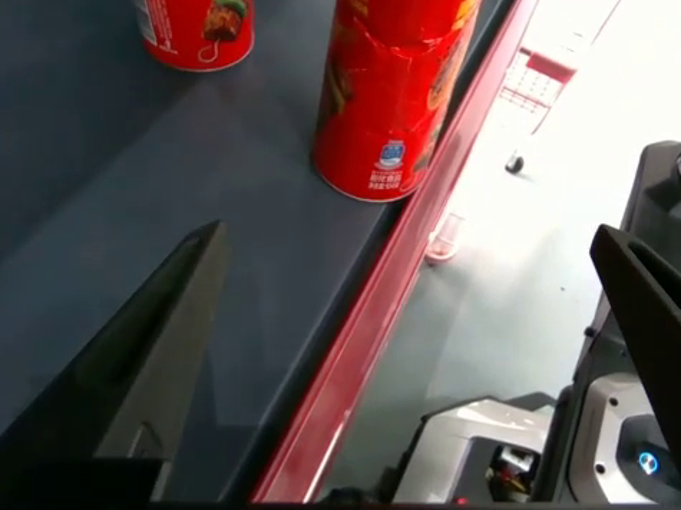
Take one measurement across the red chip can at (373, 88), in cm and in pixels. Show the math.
Actual size ≈ 5.9 cm
Endpoints: (324, 79), (448, 102)
Size in the image = sqrt((448 - 324)^2 + (102 - 79)^2) = 126 px
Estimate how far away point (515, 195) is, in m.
1.542
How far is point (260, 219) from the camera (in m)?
0.238
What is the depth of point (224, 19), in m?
0.264
